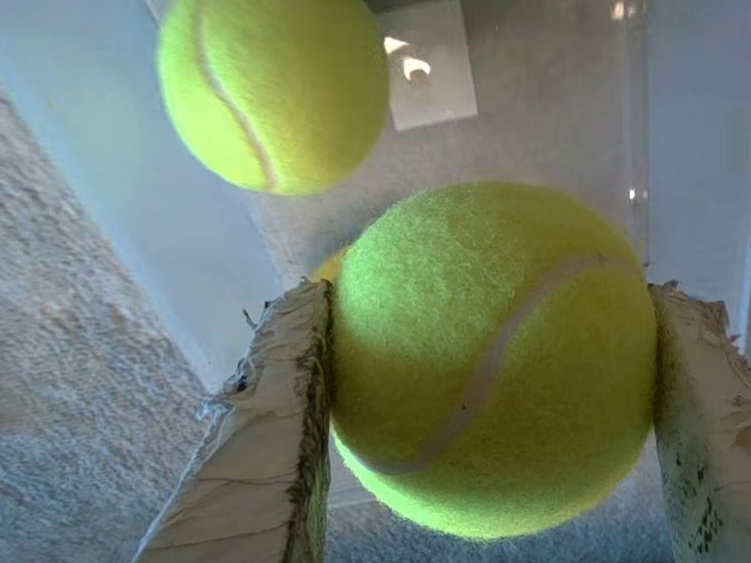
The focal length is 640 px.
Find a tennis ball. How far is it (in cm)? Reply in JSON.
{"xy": [270, 49], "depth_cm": 15.9}
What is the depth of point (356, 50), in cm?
16.8
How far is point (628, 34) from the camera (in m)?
0.217
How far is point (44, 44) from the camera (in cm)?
21.1
